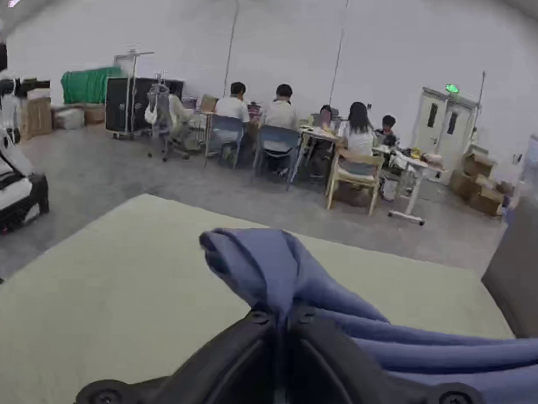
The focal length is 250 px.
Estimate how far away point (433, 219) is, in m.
3.062
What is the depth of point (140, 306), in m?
0.641
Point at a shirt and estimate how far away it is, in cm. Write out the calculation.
Position in the image: (280, 115)
Edges: (264, 111), (296, 116)
Apparent size = √((296 − 264)² + (116 − 111)²) = 32 px
True size ≈ 38.7 cm
Distance = focal length × true size / apparent size = 250 × 38.7 / 32 = 302.3 cm
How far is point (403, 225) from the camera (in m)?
2.710
